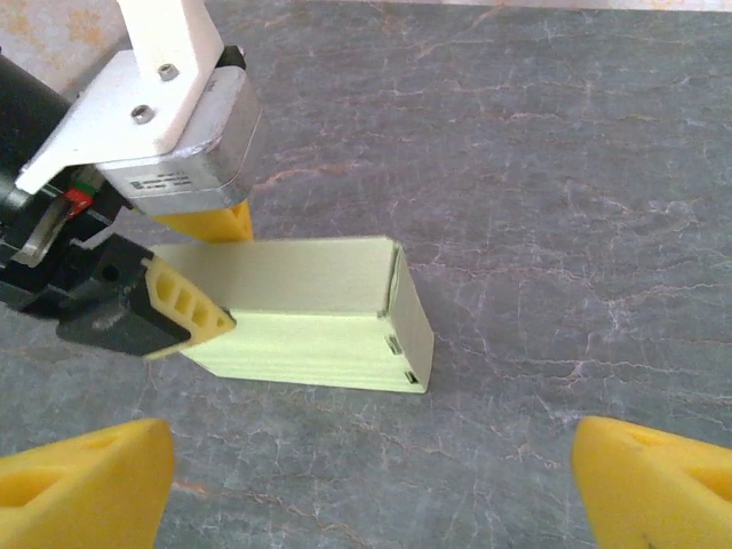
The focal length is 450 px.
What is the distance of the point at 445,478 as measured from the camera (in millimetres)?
243

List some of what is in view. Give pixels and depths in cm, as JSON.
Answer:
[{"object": "box", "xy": [308, 325], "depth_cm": 20.9}]

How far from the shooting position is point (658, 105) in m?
0.336

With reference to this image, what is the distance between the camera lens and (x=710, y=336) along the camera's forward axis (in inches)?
9.61

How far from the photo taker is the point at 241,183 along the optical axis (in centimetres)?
14.3

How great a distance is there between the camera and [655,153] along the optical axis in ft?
1.033

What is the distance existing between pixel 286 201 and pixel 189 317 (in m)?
0.217

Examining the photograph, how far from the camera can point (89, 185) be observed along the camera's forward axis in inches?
6.22

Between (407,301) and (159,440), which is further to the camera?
(407,301)

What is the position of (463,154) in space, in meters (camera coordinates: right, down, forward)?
(0.076, -0.094, 0.363)

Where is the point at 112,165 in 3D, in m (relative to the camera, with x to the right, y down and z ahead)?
(-0.080, -0.033, 0.138)

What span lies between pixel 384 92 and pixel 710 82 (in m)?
0.264

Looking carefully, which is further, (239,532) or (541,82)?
(541,82)

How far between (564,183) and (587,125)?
6.1 centimetres

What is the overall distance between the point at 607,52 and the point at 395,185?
0.219 meters

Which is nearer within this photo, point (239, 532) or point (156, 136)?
point (156, 136)

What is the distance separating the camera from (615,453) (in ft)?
0.258

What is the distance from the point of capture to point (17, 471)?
0.234 ft
